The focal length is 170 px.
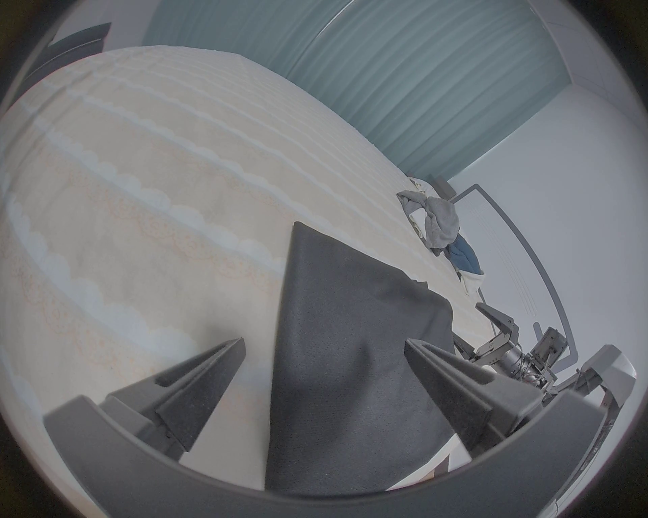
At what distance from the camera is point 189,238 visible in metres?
0.096

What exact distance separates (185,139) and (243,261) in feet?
0.496

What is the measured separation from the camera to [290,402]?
7.8 centimetres

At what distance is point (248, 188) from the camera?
0.150 m

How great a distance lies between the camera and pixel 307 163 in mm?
249

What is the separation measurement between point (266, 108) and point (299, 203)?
277 mm

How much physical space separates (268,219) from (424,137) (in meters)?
1.696

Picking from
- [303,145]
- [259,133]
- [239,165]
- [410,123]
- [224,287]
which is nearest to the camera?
[224,287]

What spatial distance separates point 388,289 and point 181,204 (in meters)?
0.202

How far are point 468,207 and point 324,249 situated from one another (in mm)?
1580

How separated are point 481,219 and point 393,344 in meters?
1.461

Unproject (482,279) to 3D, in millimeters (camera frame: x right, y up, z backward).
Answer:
(656, -82, -559)

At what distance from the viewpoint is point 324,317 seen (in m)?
0.121

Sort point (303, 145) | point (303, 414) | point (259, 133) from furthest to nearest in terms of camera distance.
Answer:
point (303, 145) > point (259, 133) > point (303, 414)

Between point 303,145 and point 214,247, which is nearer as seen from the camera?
point 214,247

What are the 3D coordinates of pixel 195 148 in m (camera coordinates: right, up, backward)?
(-0.125, 0.110, -0.130)

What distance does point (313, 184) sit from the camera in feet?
0.738

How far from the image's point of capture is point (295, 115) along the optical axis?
0.362 metres

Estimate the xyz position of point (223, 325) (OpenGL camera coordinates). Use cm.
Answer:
(-5.6, -3.7, -8.7)

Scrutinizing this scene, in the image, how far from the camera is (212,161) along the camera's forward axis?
0.448 ft

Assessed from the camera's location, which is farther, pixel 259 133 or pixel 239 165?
pixel 259 133

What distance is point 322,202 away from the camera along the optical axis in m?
0.217
